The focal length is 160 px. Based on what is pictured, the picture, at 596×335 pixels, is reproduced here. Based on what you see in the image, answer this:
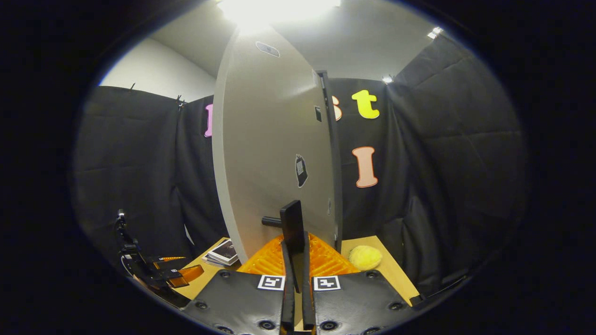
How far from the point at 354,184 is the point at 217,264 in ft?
3.163

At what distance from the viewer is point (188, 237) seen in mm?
755

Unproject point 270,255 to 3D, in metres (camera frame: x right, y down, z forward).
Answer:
(-0.020, 0.072, 0.092)

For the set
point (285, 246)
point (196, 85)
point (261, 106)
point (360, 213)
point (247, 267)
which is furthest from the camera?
point (196, 85)

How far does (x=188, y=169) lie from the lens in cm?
81.9

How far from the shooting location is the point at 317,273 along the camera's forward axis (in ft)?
0.223

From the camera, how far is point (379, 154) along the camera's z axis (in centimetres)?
94.4

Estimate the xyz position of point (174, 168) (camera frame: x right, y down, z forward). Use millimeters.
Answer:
(-871, 3, 801)

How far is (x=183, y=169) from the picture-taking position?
816 mm

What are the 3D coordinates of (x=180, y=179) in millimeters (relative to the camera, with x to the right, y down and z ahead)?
(-812, 85, 810)

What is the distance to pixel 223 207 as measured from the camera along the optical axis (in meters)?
0.104

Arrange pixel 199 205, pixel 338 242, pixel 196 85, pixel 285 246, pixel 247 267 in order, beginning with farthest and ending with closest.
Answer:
pixel 196 85
pixel 199 205
pixel 338 242
pixel 285 246
pixel 247 267

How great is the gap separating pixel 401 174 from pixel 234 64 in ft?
3.583

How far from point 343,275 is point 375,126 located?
1119mm

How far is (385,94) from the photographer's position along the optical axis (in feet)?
3.150

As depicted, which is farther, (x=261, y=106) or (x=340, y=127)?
(x=340, y=127)

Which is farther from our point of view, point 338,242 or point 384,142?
point 384,142

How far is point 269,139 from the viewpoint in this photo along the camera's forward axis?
15.1 cm

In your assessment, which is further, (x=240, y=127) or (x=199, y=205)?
(x=199, y=205)

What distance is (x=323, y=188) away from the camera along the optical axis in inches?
12.49

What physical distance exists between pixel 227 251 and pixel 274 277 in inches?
27.72

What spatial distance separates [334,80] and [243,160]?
1206 millimetres

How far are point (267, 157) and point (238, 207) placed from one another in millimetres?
63
